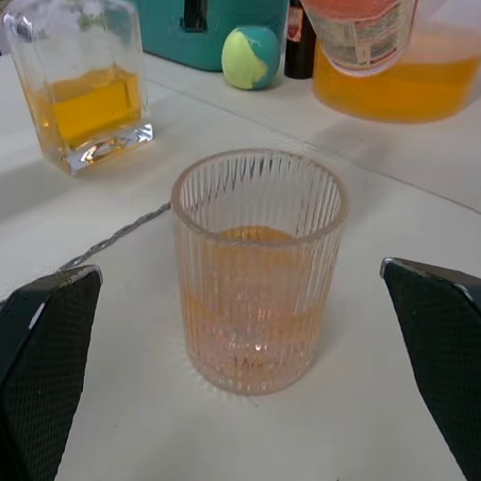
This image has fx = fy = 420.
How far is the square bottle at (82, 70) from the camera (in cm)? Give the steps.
Physical size: about 10.1 cm
Edge pixels: (23, 92), (141, 50)
Size in pixels = sqrt((141 - 23)^2 + (92 - 50)^2) = 125 px
Depth = focal length * physical size / size in pixels = 420 * 10.1 / 125 = 33.9 cm
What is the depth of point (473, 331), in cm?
6.9
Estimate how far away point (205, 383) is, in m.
0.204
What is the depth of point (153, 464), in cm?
17.3
